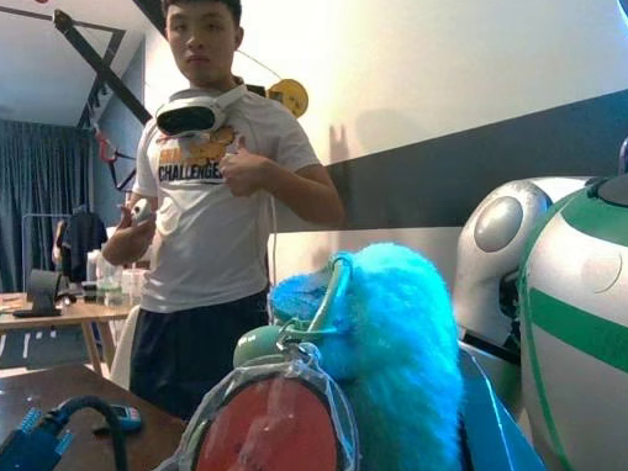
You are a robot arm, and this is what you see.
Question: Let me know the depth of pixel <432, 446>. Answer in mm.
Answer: 71 mm

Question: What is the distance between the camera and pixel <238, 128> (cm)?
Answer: 105.5 cm

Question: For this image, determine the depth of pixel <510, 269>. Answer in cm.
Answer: 31.9 cm

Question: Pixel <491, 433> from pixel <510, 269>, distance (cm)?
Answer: 26.3 cm

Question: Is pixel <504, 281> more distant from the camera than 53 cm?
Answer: No

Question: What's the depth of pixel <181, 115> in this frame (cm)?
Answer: 101.5 cm

